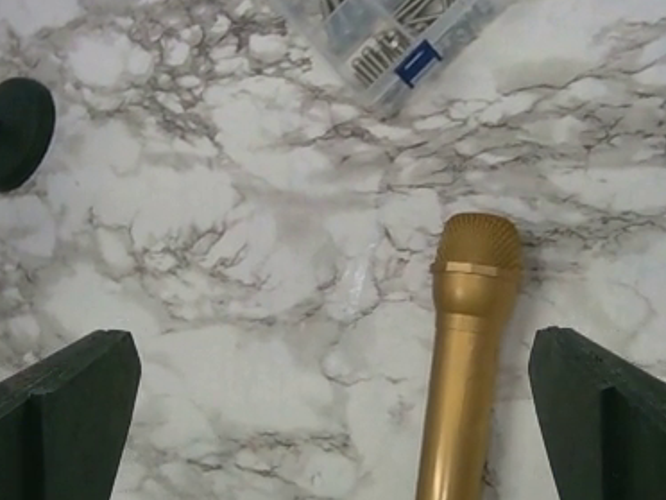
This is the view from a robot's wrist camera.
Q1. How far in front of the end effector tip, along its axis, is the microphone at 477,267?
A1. around 14.2 centimetres

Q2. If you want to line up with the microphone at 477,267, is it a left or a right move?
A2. right

